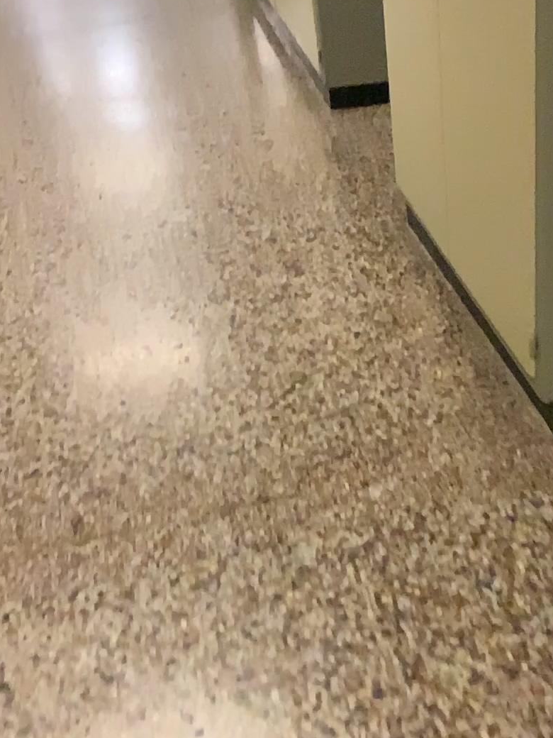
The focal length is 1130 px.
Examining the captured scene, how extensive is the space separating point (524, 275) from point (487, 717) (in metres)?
0.90

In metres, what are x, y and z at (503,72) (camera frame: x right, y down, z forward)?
(0.45, -0.59, 2.21)

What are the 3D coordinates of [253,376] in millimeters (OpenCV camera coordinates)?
(-56, 18, 2775)

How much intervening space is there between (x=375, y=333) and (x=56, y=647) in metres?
1.21

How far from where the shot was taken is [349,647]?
1.93 m

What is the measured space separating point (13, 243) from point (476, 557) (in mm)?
2206

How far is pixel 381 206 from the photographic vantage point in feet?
11.9

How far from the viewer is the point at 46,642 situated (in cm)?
206

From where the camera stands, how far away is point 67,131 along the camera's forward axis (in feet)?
15.6

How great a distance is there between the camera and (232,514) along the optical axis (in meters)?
2.31

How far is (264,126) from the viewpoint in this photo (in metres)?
4.47

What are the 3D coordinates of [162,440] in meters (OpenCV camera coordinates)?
(-0.26, 0.16, 2.59)

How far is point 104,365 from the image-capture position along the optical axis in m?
2.93

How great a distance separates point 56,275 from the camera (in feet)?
11.4

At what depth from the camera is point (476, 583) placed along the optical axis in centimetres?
202
